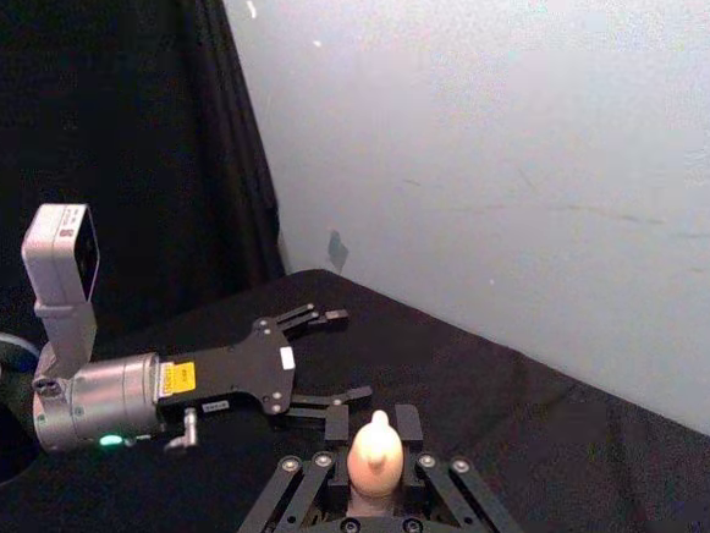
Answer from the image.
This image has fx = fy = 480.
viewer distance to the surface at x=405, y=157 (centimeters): 60
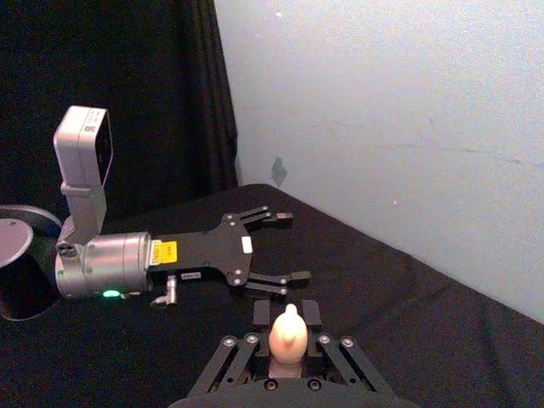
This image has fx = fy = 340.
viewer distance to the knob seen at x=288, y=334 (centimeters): 13
